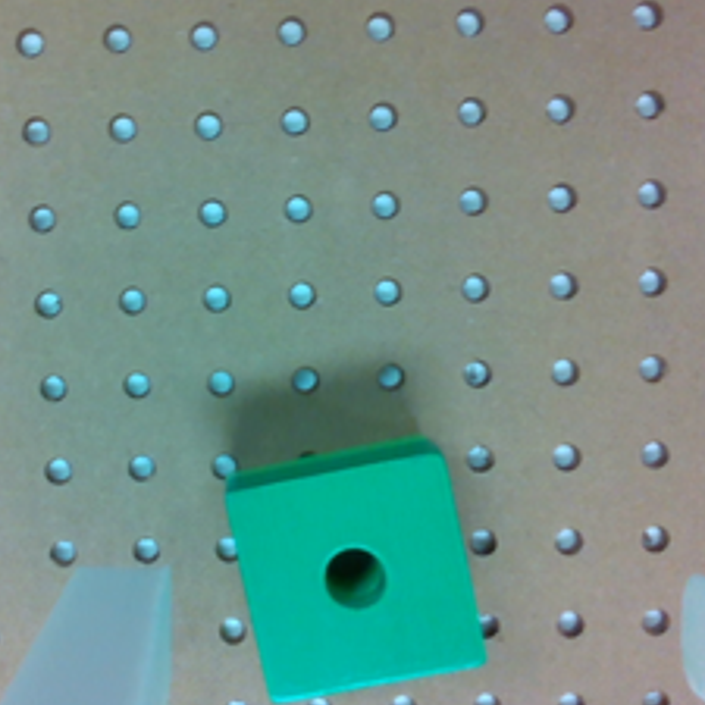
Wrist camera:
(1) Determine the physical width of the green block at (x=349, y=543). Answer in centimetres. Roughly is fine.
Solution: That'd be about 6 centimetres.
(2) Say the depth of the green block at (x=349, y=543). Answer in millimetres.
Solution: It's 252 millimetres away.
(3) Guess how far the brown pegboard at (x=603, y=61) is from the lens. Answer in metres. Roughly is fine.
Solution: It's about 0.27 metres away.
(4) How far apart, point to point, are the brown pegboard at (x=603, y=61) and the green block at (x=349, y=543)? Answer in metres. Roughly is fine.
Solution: approx 0.15 metres
